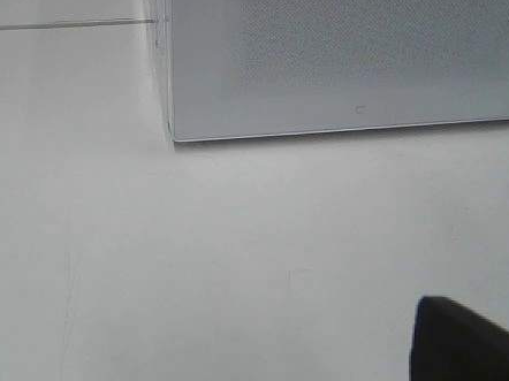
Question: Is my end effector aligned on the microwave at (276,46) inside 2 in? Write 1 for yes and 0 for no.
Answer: 0

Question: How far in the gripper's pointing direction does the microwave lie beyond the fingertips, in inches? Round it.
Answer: Around 14 in

